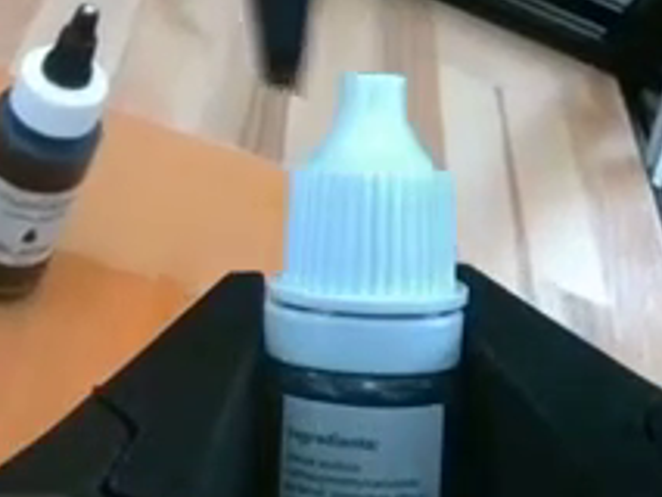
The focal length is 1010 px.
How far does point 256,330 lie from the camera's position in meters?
0.09

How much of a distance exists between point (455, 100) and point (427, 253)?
50.8cm

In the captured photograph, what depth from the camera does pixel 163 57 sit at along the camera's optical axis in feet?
1.61

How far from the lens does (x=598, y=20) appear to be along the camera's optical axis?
0.71 metres

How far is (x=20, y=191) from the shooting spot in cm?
31.3

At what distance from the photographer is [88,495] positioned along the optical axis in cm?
6.1

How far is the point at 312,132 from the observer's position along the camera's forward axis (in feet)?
1.66

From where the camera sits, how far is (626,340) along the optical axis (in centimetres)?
50.5

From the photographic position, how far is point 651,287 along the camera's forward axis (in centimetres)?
54.6

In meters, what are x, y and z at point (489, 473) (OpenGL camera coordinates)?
(0.013, -0.019, -0.088)

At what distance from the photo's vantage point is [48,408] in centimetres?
33.8

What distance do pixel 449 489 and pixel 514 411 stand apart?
15 mm

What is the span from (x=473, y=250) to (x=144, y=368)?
42.6 cm

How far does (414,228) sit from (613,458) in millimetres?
29

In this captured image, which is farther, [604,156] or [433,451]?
[604,156]

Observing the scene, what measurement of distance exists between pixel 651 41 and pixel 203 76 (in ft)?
1.10

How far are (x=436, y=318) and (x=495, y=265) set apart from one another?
0.41m

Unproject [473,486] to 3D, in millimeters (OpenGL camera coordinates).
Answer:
(13, -21, -93)

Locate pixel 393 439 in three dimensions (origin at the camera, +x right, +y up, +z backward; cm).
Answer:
(0.5, -1.6, -8.8)
